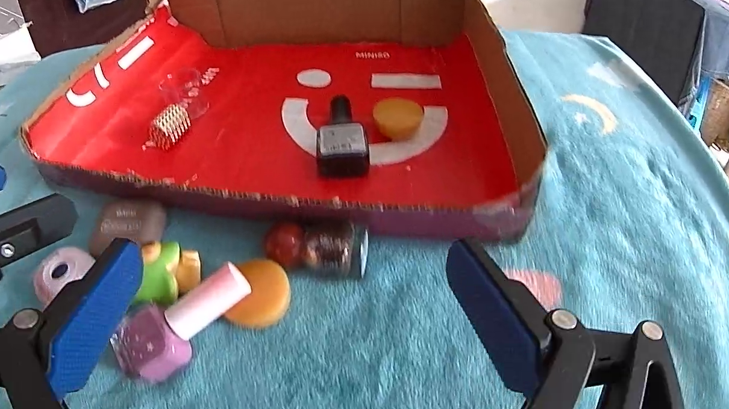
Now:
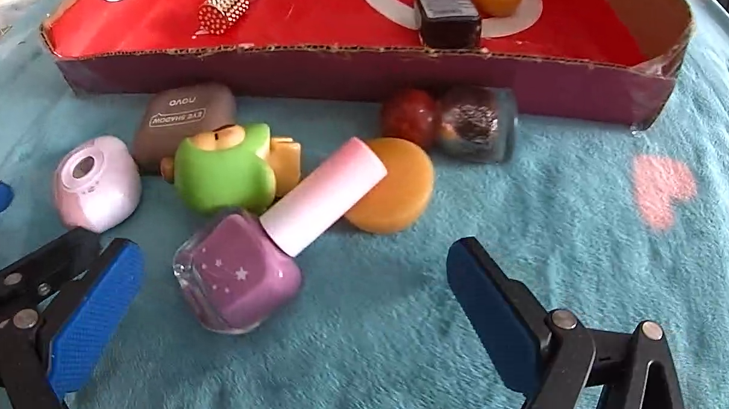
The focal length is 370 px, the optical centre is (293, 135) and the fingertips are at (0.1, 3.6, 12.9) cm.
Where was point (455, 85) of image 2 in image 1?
[324, 220]
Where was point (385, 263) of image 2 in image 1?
[253, 348]
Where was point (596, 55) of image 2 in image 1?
[473, 180]
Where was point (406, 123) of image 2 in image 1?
[279, 249]
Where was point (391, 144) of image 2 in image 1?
[265, 265]
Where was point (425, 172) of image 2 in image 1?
[283, 290]
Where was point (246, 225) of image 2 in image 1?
[155, 315]
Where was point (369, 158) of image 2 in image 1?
[238, 280]
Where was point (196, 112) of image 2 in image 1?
[134, 224]
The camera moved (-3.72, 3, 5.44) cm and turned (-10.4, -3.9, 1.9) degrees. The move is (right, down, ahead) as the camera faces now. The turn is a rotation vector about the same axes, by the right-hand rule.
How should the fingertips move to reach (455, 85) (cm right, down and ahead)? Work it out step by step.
Match in image 1: (324, 220)
Lens distortion: too large to triangulate
Estimated depth: about 13.8 cm
Right of the camera: about 6.5 cm
Down from the camera: about -2.0 cm
Offset = (right, down, depth) - fingertips = (6.5, -2.0, 13.8) - (0.1, 3.6, 12.9) = (6.4, -5.6, 0.9) cm
Would the fingertips close on that exact spot? no
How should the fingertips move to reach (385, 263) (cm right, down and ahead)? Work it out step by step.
Match in image 1: (253, 348)
Lens distortion: too large to triangulate
Estimated depth: about 12.1 cm
Right of the camera: about 3.2 cm
Down from the camera: about 4.5 cm
Offset = (right, down, depth) - fingertips = (3.2, 4.5, 12.1) - (0.1, 3.6, 12.9) = (3.1, 0.9, -0.8) cm
Would the fingertips close on that exact spot? maybe
